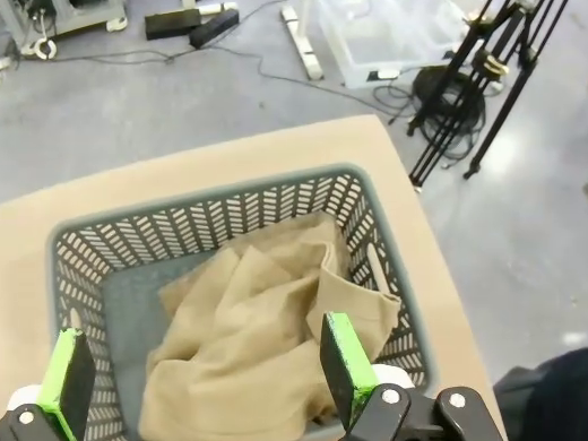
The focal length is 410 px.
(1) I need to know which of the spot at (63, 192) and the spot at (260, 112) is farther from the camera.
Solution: The spot at (260, 112) is farther.
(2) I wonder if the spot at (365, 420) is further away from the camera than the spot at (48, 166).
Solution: no
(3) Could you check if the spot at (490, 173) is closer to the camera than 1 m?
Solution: no
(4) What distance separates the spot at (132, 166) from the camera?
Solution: It's about 0.510 m away.
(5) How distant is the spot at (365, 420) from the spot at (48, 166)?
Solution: I get 1.727 m.
